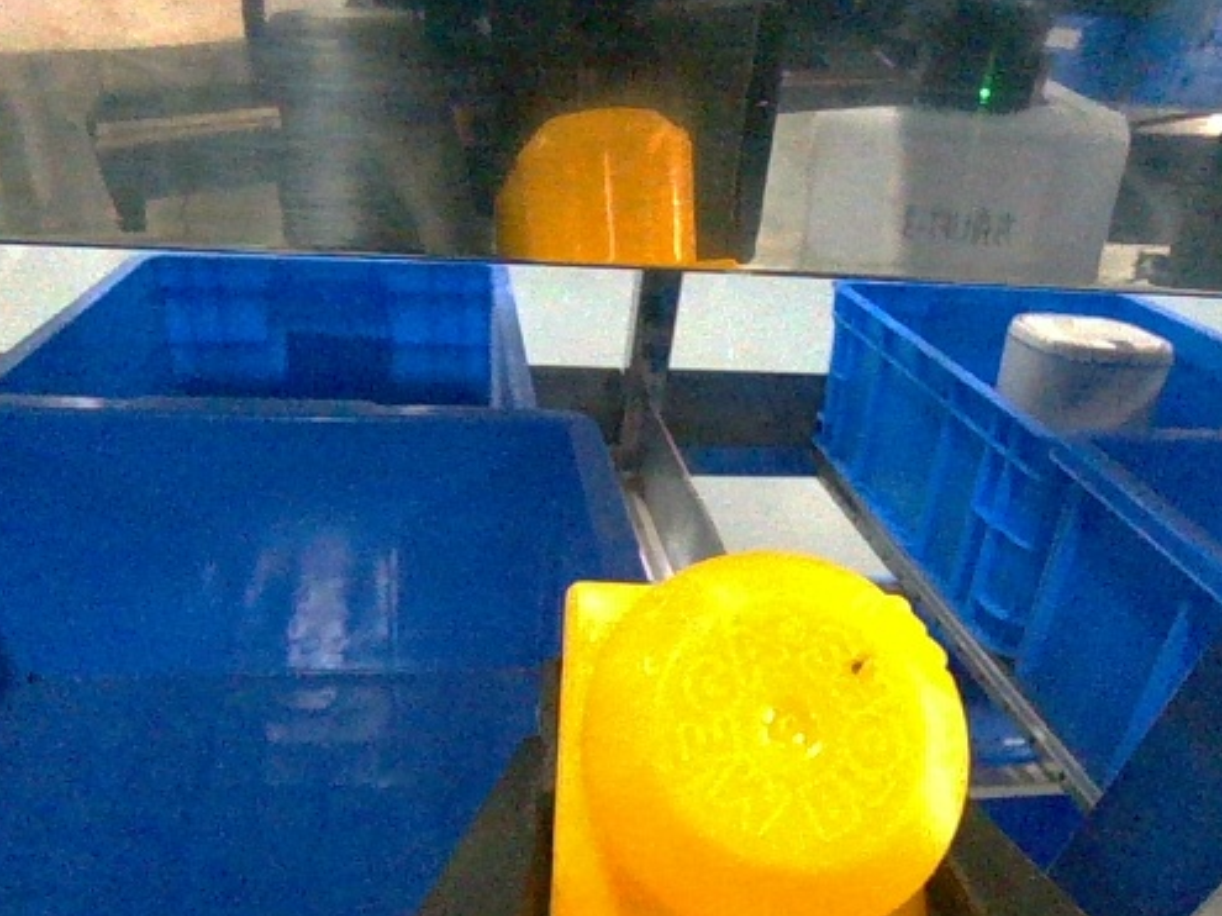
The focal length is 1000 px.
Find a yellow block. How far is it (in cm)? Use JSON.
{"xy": [761, 754], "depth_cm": 6.9}
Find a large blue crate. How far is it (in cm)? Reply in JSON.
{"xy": [295, 327], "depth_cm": 93.3}
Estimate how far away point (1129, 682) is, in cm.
54.6
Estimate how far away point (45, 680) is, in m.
0.57
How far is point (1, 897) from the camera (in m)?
0.45
